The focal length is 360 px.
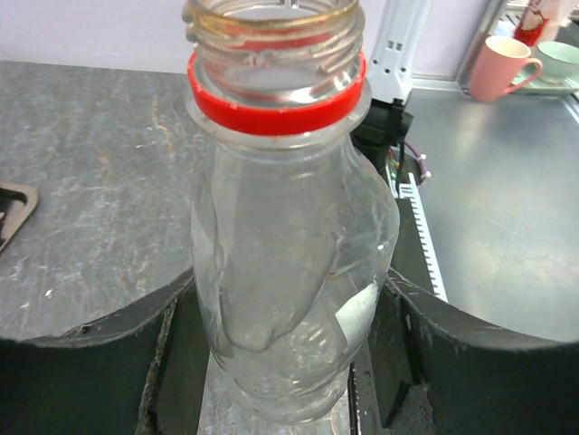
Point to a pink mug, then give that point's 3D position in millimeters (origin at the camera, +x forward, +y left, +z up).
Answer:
(501,65), at (669, -394, 291)

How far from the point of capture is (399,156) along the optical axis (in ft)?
1.929

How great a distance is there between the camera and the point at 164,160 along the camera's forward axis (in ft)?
1.853

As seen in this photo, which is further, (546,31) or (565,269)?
(546,31)

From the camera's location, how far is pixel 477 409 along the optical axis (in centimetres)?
6.1

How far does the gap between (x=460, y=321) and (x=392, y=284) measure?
3.0 cm

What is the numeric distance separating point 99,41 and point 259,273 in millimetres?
836

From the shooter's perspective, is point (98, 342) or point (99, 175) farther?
point (99, 175)

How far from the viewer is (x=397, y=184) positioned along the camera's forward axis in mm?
563

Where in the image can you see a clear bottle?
(289,272)

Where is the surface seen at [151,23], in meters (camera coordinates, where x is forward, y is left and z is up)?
(0.688, 0.280, 0.383)

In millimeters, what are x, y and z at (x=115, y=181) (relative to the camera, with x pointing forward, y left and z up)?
(531, 270, 56)

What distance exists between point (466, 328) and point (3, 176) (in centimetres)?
65.3

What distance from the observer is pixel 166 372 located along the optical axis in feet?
0.288

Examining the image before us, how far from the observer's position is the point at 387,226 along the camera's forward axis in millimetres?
90

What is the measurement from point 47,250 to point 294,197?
49.1 cm

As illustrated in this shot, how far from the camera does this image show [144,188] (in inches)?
20.70

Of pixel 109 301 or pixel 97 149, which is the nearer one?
pixel 109 301

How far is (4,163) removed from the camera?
0.537 m
